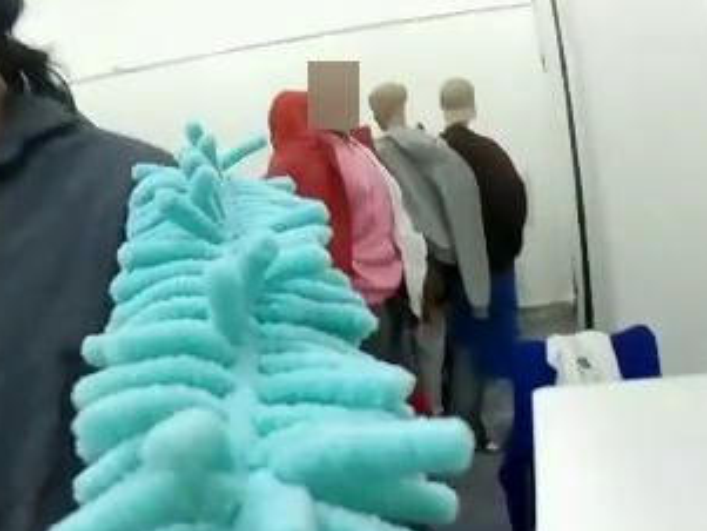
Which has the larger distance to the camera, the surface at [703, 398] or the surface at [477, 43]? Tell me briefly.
Looks like the surface at [477, 43].

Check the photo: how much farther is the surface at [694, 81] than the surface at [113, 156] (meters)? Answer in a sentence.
That's about 2.41 m.

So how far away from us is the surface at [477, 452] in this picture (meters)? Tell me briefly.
Around 3.35 m.

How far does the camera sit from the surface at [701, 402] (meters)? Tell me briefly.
About 1.44 m.

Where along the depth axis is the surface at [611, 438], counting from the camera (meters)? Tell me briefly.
Approximately 1.34 m.

